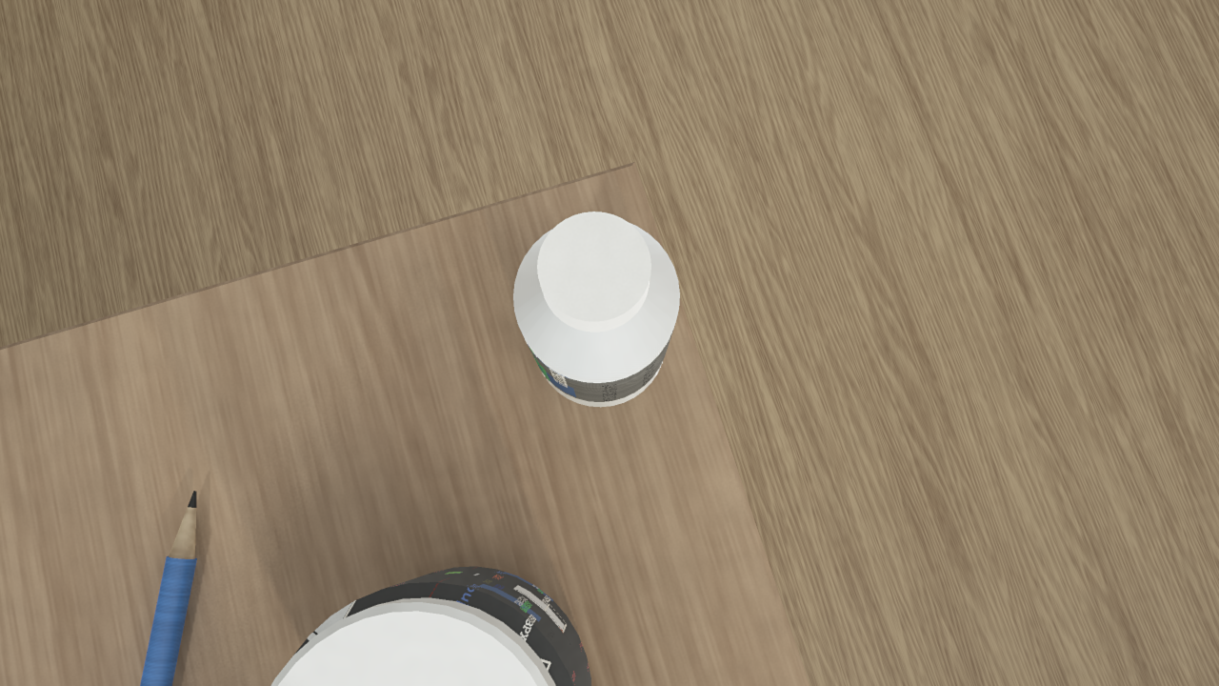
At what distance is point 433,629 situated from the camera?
211 millimetres

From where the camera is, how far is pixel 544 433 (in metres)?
0.316

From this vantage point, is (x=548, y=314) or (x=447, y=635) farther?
(x=548, y=314)

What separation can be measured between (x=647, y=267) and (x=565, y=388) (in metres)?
0.078

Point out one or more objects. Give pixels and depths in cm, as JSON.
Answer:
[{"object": "bottle", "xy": [597, 308], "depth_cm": 22.1}]

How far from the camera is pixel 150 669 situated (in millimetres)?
291

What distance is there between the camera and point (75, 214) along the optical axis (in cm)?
120.2

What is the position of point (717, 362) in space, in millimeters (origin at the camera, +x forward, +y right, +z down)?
(1157, 147, 27)

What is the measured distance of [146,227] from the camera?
1.198m

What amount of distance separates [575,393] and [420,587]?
8.7 centimetres

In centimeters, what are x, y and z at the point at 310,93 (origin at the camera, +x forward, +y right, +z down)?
(123.7, -43.4, -36.2)

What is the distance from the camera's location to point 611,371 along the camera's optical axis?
24.7 cm

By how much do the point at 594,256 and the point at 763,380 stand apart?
95.4 centimetres

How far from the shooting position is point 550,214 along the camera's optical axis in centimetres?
33.2

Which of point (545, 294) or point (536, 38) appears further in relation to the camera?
point (536, 38)

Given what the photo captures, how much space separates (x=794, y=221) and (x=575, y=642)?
3.262 feet

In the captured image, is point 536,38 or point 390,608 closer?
point 390,608

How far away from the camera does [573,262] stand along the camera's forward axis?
0.734 ft
